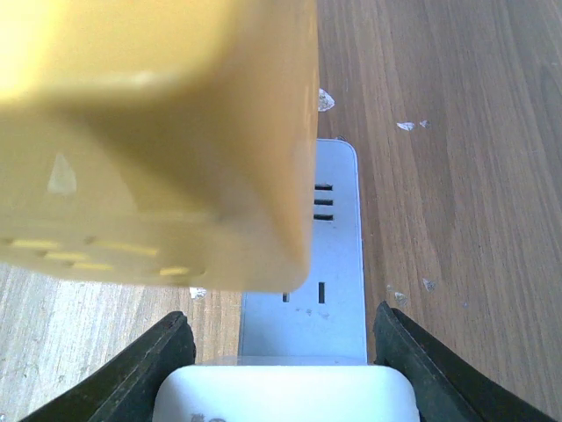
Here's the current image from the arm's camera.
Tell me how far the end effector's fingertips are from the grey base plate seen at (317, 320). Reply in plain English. Looks like 1 in.
